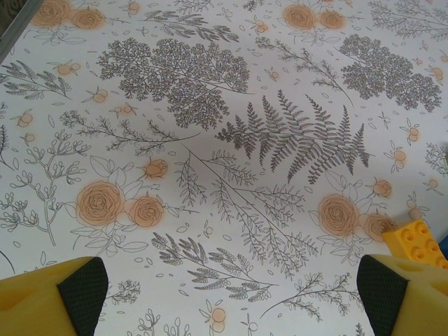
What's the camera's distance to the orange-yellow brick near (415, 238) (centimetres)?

23.5

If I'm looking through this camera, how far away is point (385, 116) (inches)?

11.7

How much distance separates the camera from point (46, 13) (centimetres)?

29.0

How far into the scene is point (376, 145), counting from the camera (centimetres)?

28.5

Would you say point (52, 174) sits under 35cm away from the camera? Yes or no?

yes

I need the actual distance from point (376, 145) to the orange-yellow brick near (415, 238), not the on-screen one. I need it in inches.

3.9

